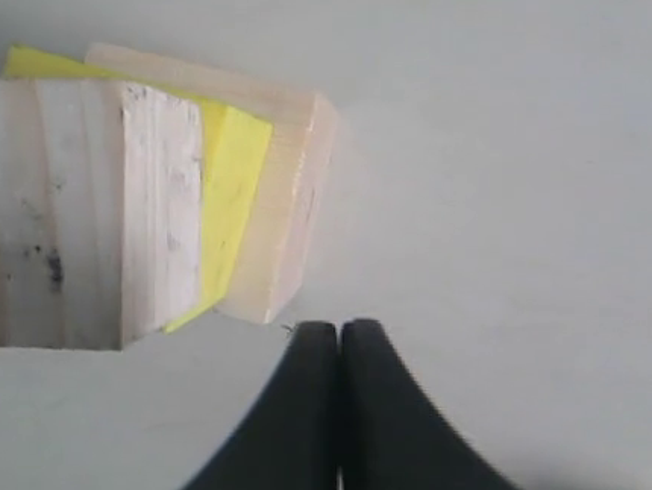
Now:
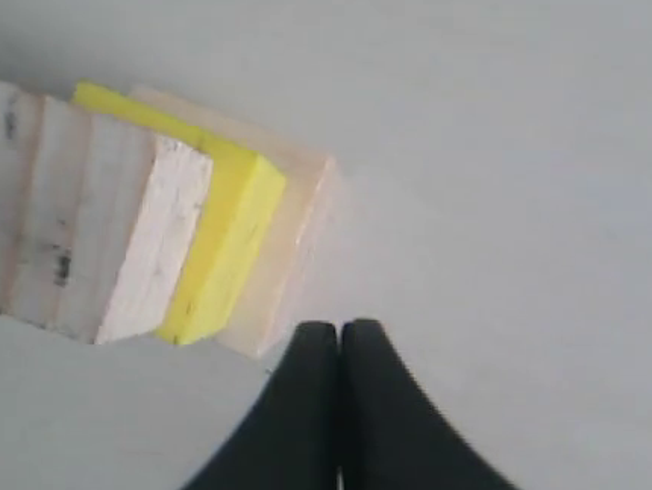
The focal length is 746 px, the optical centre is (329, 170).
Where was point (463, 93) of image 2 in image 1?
[461, 4]
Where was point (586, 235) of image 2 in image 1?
[611, 144]
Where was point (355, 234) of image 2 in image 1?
[360, 173]
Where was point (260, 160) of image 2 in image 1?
[230, 112]
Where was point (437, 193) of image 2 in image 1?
[444, 118]
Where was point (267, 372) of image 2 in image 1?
[285, 328]
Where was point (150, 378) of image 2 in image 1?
[165, 348]
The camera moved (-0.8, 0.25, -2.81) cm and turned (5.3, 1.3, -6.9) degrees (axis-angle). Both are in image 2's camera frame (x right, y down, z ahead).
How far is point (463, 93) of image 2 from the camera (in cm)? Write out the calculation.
In image 1: (461, 4)
Lens distortion: small
Corrected for the turn = (461, 4) rotated by (-5.3, -1.3, 6.9) degrees = (456, 91)
Parallax in x = 456 − 463 = -7 px, too small to triangulate
Depth by eye ≈ 36.0 cm
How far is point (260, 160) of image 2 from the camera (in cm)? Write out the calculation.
In image 1: (230, 112)
Lens distortion: small
Corrected for the turn = (230, 112) rotated by (-5.3, -1.3, 6.9) degrees = (217, 168)
Parallax in x = 217 − 260 = -43 px
Pixels from centre = 217 − 329 = -112 px
Depth = (focal length × move right − pixels from centre × move ahead) / parallax = (746 × (-0.8) − (-112) × (-2.81)) / (-43) = (-596.8 − 314.72) / (-43) = -911.52 / (-43) = 21.2 cm
